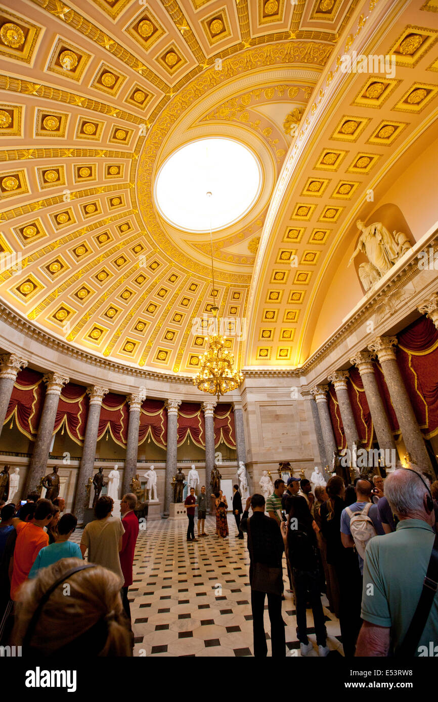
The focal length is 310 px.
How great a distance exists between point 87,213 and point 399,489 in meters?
13.4

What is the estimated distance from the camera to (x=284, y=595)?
4.75 meters

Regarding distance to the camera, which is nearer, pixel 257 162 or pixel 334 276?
pixel 257 162

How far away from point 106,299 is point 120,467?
888 cm

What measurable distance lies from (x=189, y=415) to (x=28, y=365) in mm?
8921

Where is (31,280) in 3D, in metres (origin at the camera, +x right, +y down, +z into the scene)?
(-7.45, -2.81, 12.38)

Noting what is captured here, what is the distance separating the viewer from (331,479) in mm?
3488

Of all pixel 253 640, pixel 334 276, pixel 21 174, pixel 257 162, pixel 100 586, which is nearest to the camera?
pixel 100 586

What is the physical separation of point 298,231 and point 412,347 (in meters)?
6.81

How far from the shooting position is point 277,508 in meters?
4.69

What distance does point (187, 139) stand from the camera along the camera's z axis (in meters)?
10.7

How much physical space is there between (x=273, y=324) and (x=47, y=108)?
12414 millimetres

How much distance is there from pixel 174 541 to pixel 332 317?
37.9ft

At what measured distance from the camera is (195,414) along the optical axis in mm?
18469

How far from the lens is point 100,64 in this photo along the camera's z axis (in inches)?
301

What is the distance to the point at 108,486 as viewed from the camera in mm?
14523

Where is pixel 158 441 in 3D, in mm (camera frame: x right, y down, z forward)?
(-3348, 5001, 17234)

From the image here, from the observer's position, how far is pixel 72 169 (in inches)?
399

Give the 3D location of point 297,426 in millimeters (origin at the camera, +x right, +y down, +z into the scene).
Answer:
(4070, 3938, 16203)

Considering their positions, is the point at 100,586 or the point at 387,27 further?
the point at 387,27

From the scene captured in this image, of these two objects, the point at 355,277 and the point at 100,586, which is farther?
the point at 355,277

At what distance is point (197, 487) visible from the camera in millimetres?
16984

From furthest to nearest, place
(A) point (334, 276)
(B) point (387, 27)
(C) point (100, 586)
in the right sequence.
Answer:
(A) point (334, 276), (B) point (387, 27), (C) point (100, 586)
